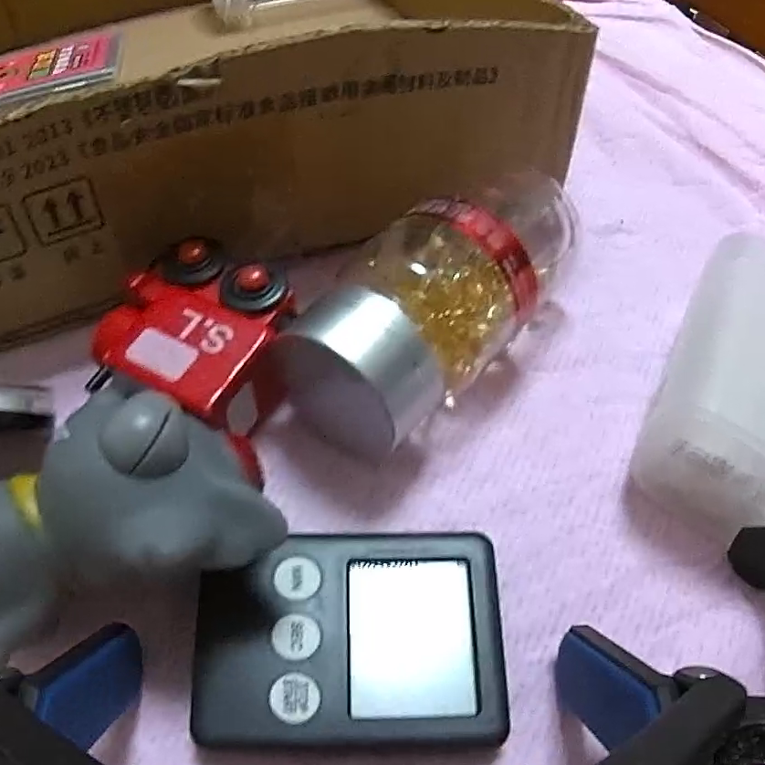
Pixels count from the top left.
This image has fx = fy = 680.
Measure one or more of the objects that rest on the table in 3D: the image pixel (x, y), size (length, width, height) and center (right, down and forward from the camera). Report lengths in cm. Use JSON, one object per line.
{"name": "glitter jar with silver lid", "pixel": [430, 301], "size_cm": [9.5, 3.7, 4.3], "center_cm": [1.9, -2.0, 18.0]}

